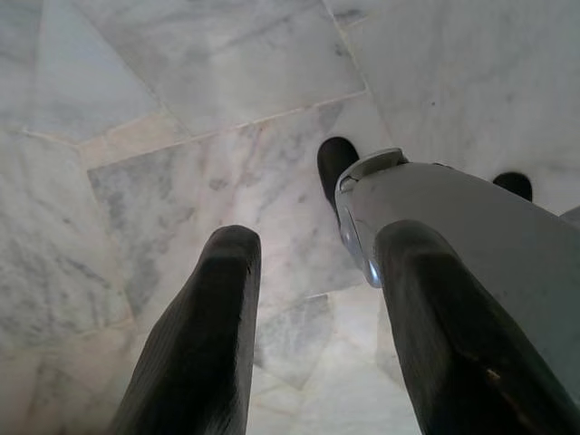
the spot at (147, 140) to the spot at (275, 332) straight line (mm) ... 397
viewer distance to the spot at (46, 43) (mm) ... 580
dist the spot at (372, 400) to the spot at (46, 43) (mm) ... 820
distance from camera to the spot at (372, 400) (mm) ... 666
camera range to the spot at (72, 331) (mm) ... 673
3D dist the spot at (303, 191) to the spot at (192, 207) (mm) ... 189
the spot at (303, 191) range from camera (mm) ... 606
